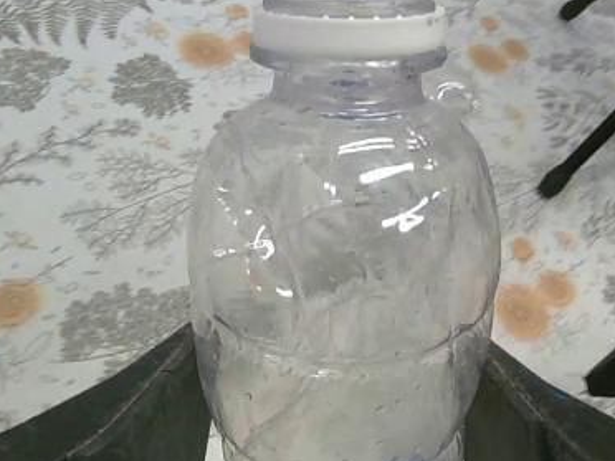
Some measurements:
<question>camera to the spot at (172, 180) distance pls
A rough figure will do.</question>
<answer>0.45 m</answer>
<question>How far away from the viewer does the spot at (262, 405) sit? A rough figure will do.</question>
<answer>0.12 m</answer>
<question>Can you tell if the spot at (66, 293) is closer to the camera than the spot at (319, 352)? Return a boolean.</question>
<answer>false</answer>
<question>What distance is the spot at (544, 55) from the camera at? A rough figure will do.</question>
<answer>0.63 m</answer>
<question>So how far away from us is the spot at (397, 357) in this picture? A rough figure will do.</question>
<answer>0.11 m</answer>
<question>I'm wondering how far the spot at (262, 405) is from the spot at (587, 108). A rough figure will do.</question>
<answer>0.58 m</answer>
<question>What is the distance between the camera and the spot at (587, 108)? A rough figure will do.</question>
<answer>0.60 m</answer>
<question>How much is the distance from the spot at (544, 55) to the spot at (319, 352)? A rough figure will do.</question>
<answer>0.60 m</answer>
